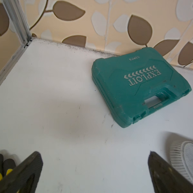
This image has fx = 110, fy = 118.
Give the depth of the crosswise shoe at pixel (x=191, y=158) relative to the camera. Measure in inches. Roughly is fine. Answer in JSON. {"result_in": 9}
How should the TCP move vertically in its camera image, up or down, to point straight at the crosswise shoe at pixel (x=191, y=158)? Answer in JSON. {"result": "down"}
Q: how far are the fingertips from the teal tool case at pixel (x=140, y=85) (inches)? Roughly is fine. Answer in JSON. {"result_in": 9}
